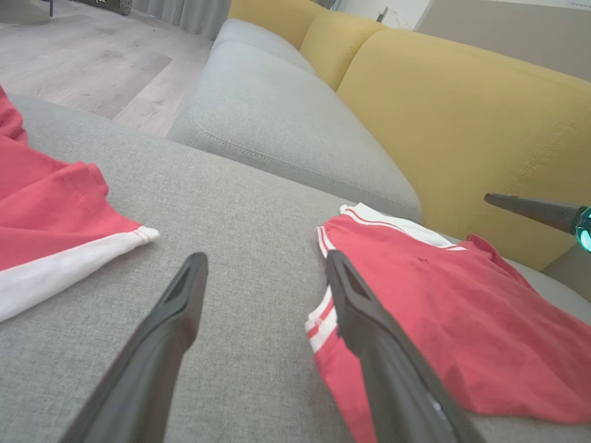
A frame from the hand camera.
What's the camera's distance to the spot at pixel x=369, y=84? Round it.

Approx. 1.23 m

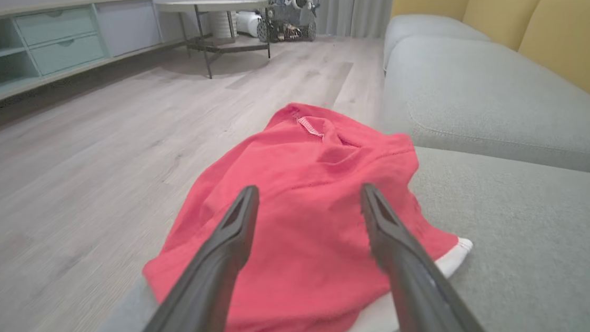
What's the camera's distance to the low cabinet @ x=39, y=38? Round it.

Approx. 1.35 m

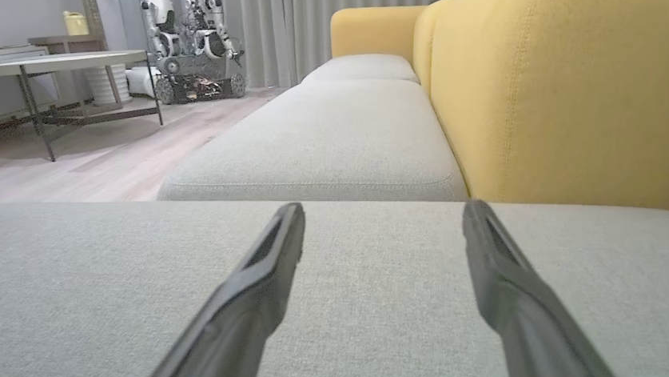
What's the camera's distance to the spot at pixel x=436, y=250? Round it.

Approx. 0.37 m

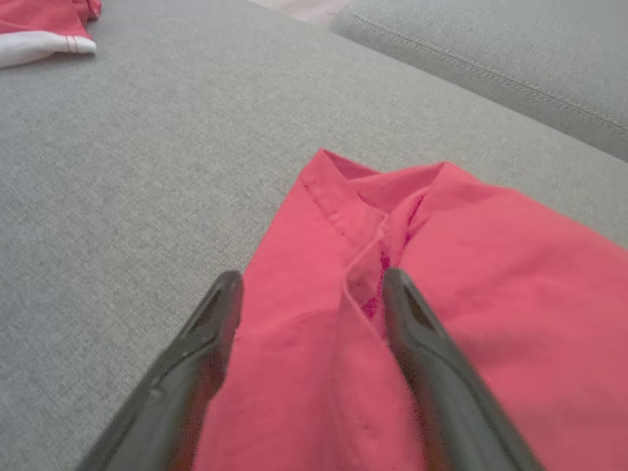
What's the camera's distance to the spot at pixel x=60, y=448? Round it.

Approx. 0.12 m

